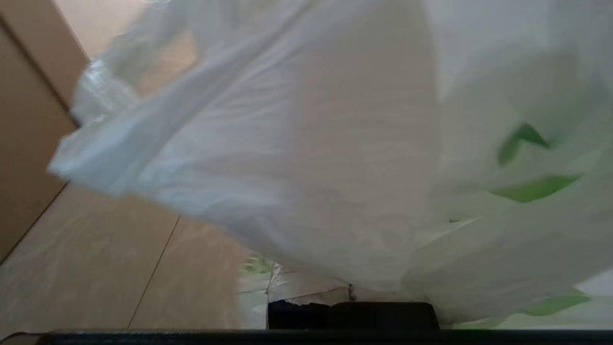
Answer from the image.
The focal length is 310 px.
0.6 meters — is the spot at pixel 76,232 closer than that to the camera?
no

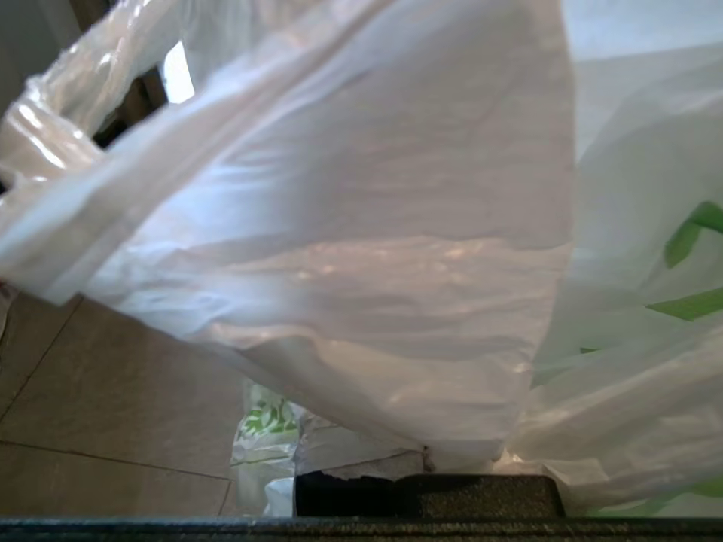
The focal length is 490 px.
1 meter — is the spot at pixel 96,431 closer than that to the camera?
yes

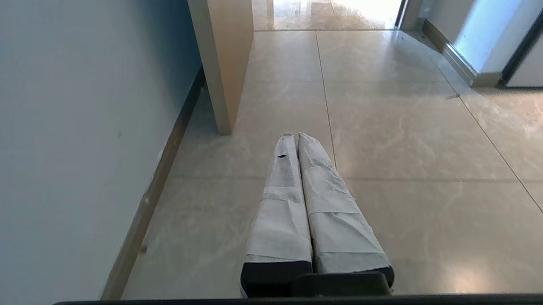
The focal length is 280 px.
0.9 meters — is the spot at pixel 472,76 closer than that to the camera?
no

